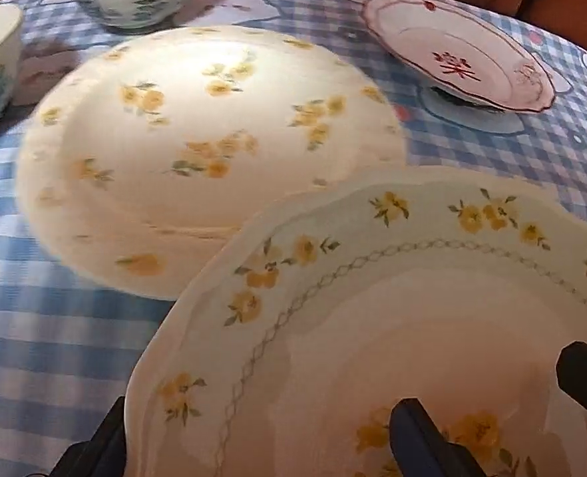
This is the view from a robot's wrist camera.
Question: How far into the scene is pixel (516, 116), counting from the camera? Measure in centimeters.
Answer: The camera sees pixel (516, 116) at a depth of 31.0 cm.

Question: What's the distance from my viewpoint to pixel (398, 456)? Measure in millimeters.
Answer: Measured from the camera, pixel (398, 456) is 98 mm away.

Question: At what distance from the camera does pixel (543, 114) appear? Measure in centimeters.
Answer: From the viewpoint of this photo, pixel (543, 114) is 32.6 cm away.

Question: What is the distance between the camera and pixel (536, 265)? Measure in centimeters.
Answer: Seen from the camera, pixel (536, 265) lies at a depth of 14.8 cm.

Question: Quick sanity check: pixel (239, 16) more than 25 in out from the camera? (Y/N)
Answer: N.

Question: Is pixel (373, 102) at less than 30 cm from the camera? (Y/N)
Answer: Y.

